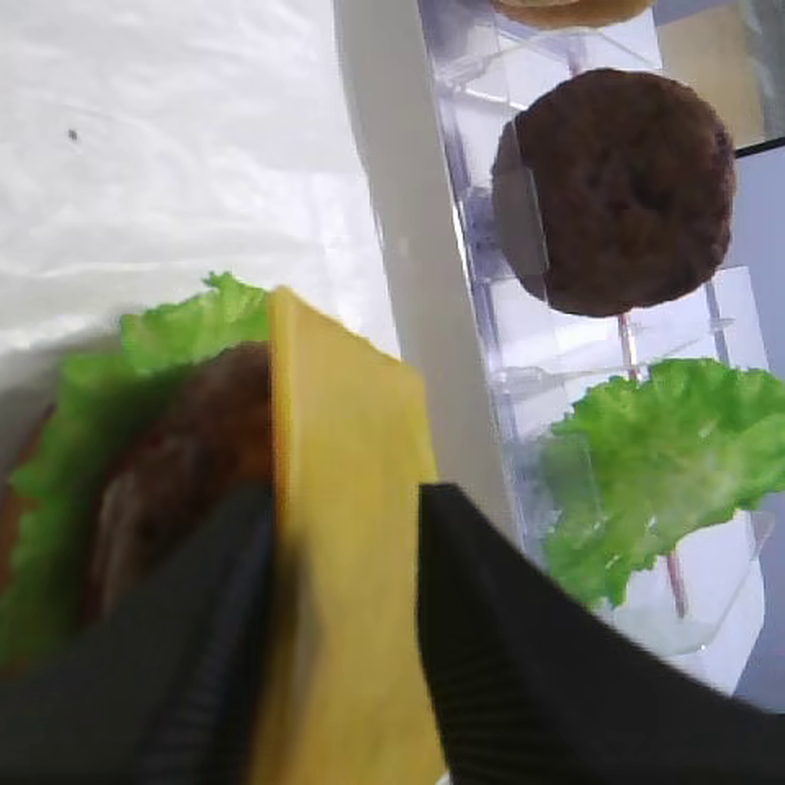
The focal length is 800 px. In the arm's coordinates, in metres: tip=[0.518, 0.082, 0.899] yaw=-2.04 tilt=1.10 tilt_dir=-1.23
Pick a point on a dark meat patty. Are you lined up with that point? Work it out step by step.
Dark meat patty: pixel (210, 445)
Where the gripper would land, going straight down: (332, 541)
Error right in the picture ≈ -0.006 m
Error up in the picture ≈ 0.017 m
Picture right, in the arm's axes = (cos(yaw), sin(yaw)) = (cos(-2.04), sin(-2.04)) = (-0.452, -0.892)
Picture up, in the arm's axes = (-sin(yaw), cos(yaw)) = (0.892, -0.452)
Move = error right × picture right + error up × picture up = -0.006 × (-0.452, -0.892) + 0.017 × (0.892, -0.452) = (0.018, -0.002) m
Goal = tip + move = (0.518, 0.082) + (0.018, -0.002) = (0.536, 0.080) m
Length of the move = √(0.018² + (-0.002)²) = 0.018 m
Lined up (within 0.02 m)? 0.018 < 0.02, so yes
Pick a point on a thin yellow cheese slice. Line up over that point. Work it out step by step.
Thin yellow cheese slice: pixel (345, 707)
Where the gripper would land, going straight down: (332, 541)
Error right in the picture ≈ 0.005 m
Error up in the picture ≈ -0.023 m
Picture right, in the arm's axes = (cos(yaw), sin(yaw)) = (cos(-2.04), sin(-2.04)) = (-0.452, -0.892)
Picture up, in the arm's axes = (-sin(yaw), cos(yaw)) = (0.892, -0.452)
Move = error right × picture right + error up × picture up = 0.005 × (-0.452, -0.892) + (-0.023) × (0.892, -0.452) = (-0.023, 0.006) m
Goal = tip + move = (0.518, 0.082) + (-0.023, 0.006) = (0.495, 0.088) m
Length of the move = √((-0.023)² + 0.006²) = 0.024 m
Already lined up (within 0.02 m)? 0.024 ≥ 0.02, so no
